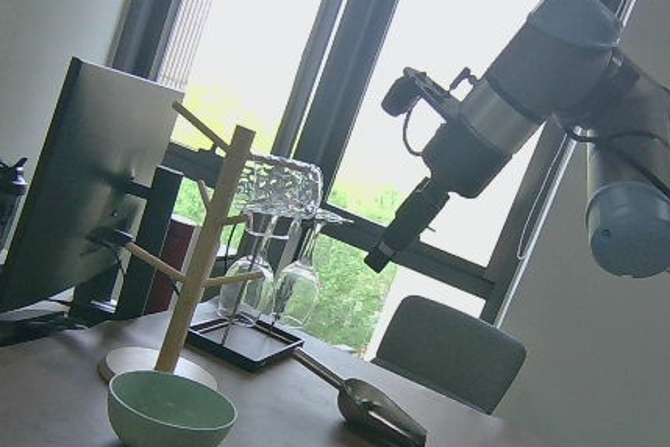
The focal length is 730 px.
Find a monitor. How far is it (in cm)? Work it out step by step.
Pixel: (94, 182)
Edge pixels: (56, 294), (130, 75)
Apparent span = √((130 − 56)² + (294 − 75)²) = 231 px
Actual span ≈ 32.0 cm
Distance = focal length × actual span ÷ apparent span = 730 × 32.0 ÷ 231 = 101.1 cm
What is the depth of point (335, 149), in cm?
273.5
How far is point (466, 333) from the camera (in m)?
2.215
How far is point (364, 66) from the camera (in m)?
2.676
